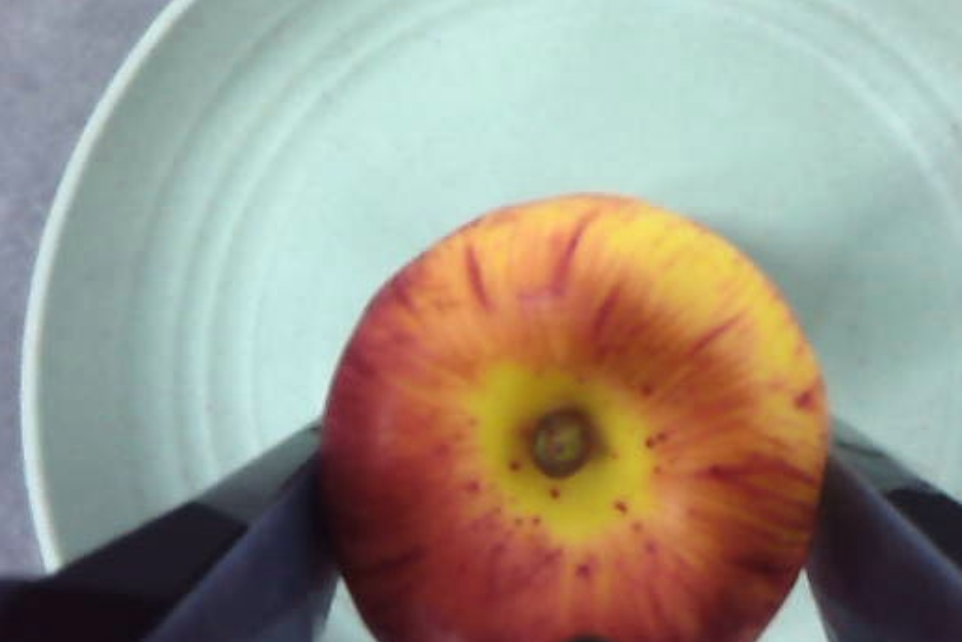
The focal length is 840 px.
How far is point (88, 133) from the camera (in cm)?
15.8
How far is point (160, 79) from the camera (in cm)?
16.2
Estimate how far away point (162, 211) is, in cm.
16.6
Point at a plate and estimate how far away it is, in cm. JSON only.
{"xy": [719, 23], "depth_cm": 17.5}
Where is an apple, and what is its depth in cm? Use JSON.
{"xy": [579, 410], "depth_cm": 9.9}
